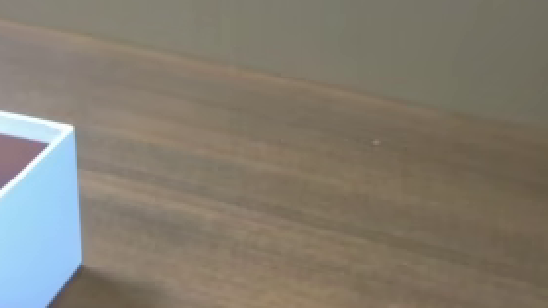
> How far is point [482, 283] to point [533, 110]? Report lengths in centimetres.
25.6cm or so.
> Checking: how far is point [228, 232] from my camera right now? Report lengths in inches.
About 16.6in from the camera.
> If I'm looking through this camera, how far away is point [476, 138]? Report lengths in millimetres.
Approximately 566mm.
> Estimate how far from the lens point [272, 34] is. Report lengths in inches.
Roughly 24.9in from the viewpoint.
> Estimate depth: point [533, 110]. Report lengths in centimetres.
Somewhere near 59.0cm.
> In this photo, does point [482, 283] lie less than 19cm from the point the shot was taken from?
no
